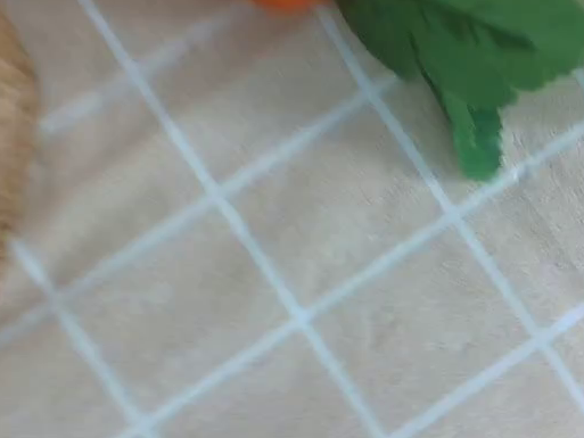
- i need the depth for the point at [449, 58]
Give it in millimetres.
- 264 mm
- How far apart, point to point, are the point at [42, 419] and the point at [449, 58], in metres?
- 0.140 m
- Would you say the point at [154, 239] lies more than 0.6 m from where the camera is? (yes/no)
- No
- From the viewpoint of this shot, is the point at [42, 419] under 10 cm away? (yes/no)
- No
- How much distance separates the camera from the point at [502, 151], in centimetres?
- 28.0 cm
